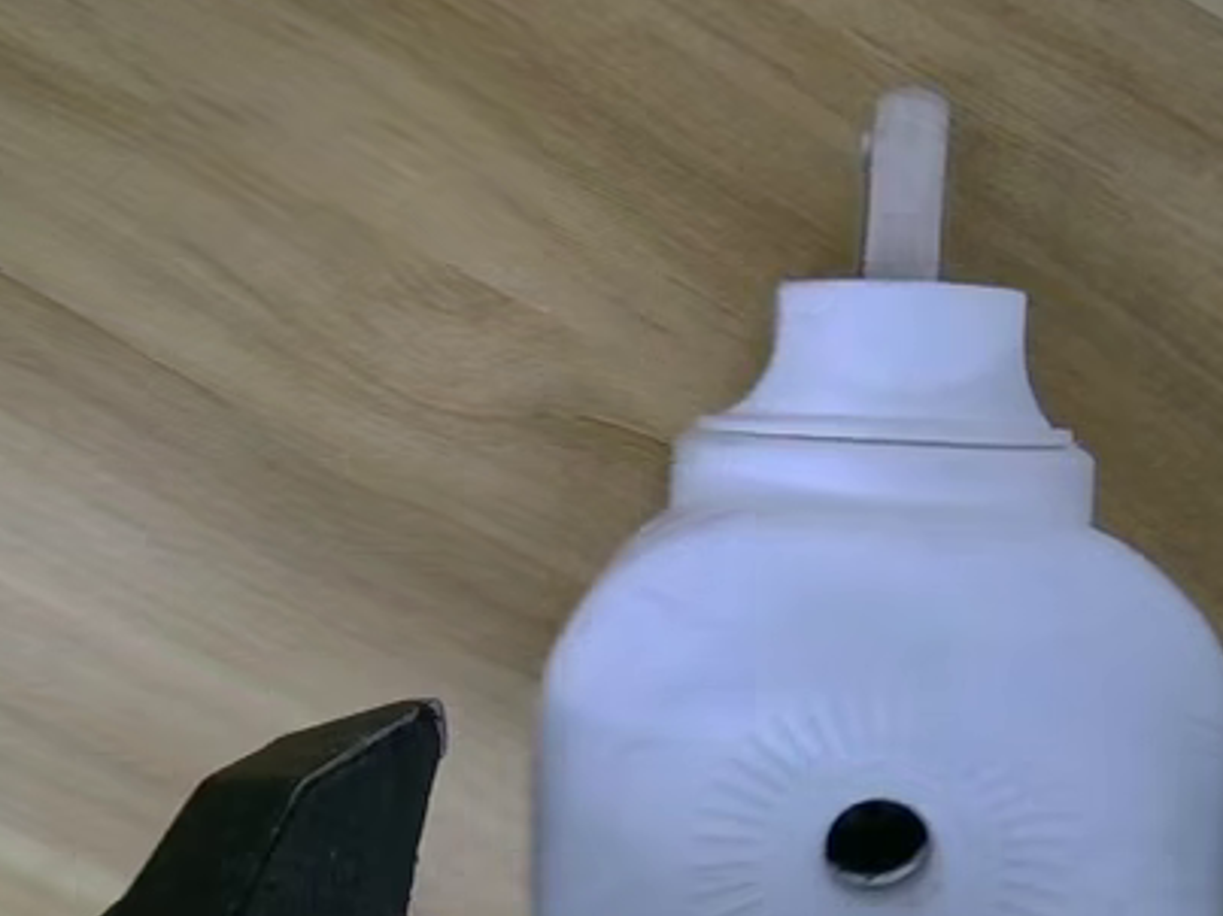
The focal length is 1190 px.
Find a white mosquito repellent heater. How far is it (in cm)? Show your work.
Pixel: (893, 744)
Endpoints: (573, 621), (1221, 653)
Size in the image = sqrt((1221 - 573)^2 + (653 - 621)^2) = 649 px
True size: about 4.9 cm
Distance from the camera = focal length * true size / size in the image = 1190 * 4.9 / 649 = 9.0 cm
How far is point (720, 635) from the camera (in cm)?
8.6
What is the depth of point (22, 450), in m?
0.125
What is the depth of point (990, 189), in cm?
11.6
